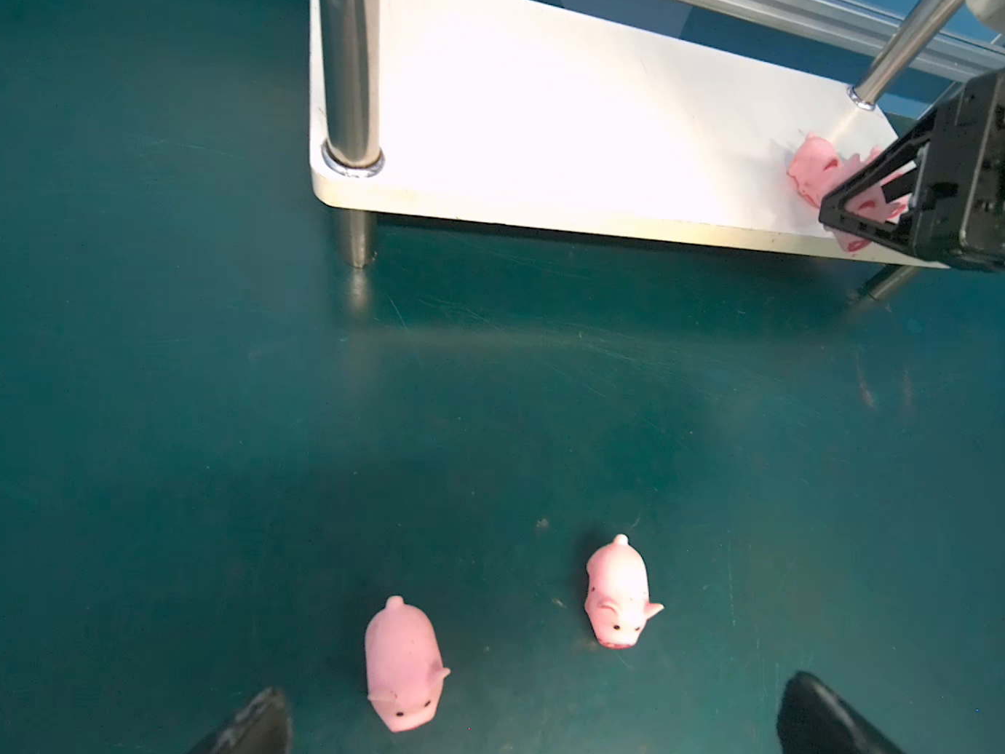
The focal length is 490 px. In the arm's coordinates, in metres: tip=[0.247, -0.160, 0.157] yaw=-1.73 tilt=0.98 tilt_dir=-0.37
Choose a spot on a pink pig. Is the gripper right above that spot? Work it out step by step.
Pink pig: pixel (407, 672)
Going straight down, the gripper lands at: (435, 699)
Error right in the picture ≈ -0.012 m
Error up in the picture ≈ 0.009 m
Picture right, in the arm's axes = (cos(yaw), sin(yaw)) = (cos(-1.73), sin(-1.73)) = (-0.159, -0.987)
Picture up, in the arm's axes = (-sin(yaw), cos(yaw)) = (0.987, -0.159)
Move = error right * picture right + error up * picture up = -0.012 * (-0.159, -0.987) + 0.009 * (0.987, -0.159) = (0.011, 0.010) m
Goal = tip + move = (0.247, -0.160) + (0.011, 0.010) = (0.258, -0.150) m
Distance to move = sqrt(0.011^2 + 0.010^2) = 0.015 m
Lined up (within 0.02 m)? 0.015 < 0.02, so yes
